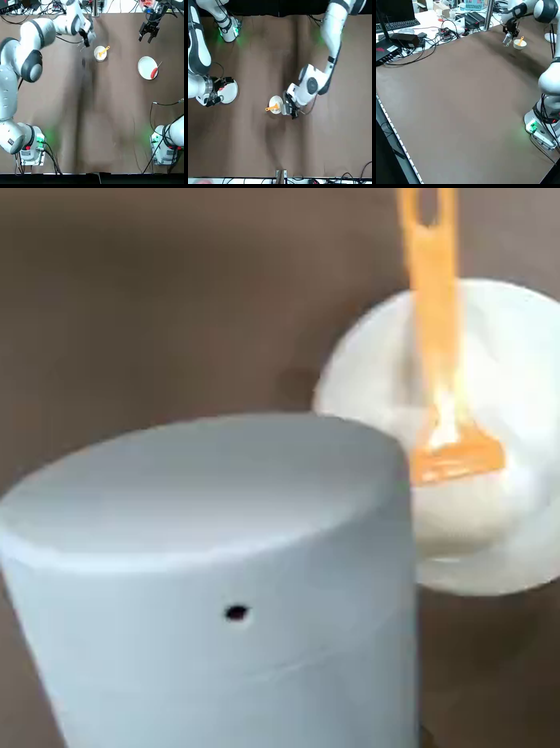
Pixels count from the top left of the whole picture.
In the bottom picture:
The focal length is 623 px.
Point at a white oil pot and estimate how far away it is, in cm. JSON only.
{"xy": [231, 645], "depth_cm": 6.9}
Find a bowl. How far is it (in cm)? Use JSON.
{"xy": [530, 448], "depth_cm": 23.9}
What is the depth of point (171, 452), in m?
0.096
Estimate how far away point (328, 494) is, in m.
0.075
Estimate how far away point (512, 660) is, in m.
0.260
